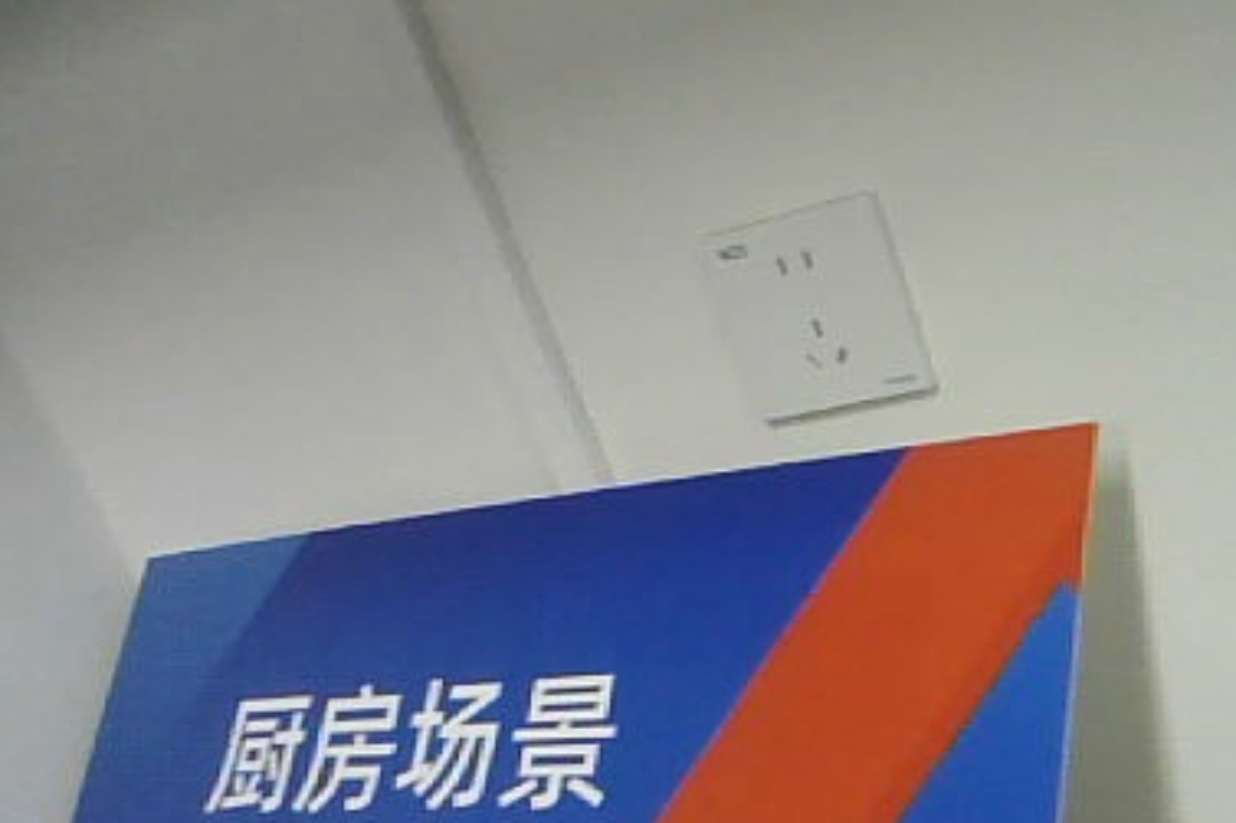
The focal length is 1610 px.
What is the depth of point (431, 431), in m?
0.835
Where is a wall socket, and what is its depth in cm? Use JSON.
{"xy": [817, 306], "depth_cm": 72.0}
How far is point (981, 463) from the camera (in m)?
0.640
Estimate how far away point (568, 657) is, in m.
0.721
